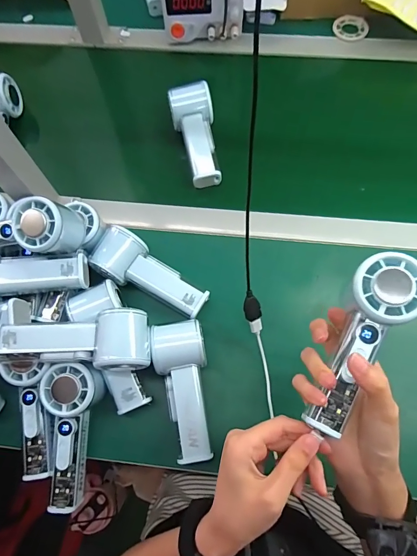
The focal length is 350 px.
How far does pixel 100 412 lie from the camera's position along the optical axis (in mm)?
404

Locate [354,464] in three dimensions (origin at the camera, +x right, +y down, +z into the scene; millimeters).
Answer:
(121, 154, 279)

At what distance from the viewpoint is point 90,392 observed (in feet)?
1.196

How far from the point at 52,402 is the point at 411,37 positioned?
0.747m

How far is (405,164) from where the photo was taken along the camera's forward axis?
2.636 ft

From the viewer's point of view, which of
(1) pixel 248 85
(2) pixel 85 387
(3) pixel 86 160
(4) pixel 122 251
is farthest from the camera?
(3) pixel 86 160

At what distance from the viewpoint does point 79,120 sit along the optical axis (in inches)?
41.65

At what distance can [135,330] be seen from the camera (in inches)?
14.36

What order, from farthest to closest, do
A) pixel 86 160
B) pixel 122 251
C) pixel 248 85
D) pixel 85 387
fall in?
pixel 86 160
pixel 248 85
pixel 122 251
pixel 85 387

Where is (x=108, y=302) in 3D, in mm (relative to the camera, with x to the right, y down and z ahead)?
(-115, 29, 401)

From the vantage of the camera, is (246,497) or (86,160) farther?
(86,160)

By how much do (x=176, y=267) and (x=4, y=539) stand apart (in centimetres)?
60.0

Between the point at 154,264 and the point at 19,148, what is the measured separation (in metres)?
0.204

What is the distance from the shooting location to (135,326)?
14.45 inches

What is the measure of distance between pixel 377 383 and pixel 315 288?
245mm

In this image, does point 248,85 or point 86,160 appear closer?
point 248,85

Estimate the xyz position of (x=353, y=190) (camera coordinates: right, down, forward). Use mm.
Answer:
(357, -213, 883)

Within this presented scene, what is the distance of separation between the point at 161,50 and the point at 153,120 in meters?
0.196

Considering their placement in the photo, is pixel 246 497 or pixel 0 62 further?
pixel 0 62

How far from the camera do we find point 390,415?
253mm

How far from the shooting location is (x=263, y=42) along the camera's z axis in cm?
63.3

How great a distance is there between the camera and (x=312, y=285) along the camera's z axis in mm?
482

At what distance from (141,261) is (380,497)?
34.0 cm
